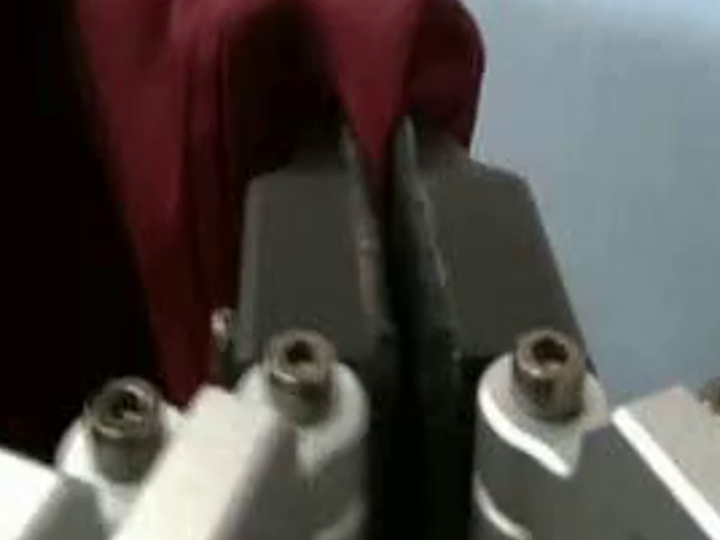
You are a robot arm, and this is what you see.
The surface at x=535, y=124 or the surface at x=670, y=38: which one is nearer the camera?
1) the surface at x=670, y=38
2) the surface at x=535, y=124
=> 1) the surface at x=670, y=38
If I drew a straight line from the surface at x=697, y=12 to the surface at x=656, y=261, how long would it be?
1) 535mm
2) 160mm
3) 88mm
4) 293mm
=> 2) 160mm
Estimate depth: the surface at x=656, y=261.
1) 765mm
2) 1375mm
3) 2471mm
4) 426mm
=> 1) 765mm
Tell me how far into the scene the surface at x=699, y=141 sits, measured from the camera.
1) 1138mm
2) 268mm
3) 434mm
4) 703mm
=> 4) 703mm
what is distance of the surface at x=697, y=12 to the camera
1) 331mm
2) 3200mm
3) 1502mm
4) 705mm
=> 4) 705mm
